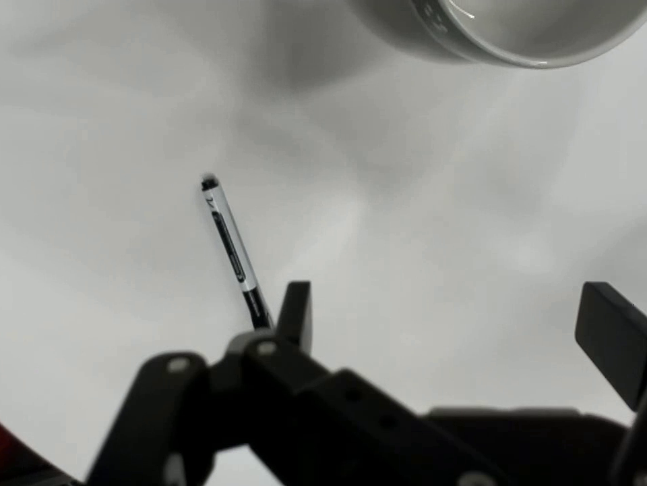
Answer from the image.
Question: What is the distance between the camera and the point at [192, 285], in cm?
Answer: It's 33.8 cm away.

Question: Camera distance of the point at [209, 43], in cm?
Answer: Maybe 28.9 cm.

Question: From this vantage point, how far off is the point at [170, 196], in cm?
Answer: Depth: 31.7 cm.

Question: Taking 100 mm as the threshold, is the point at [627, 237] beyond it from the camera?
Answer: Yep.

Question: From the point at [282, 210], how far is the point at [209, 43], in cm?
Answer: They're about 10.6 cm apart.

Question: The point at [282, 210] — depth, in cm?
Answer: About 32.3 cm from the camera.

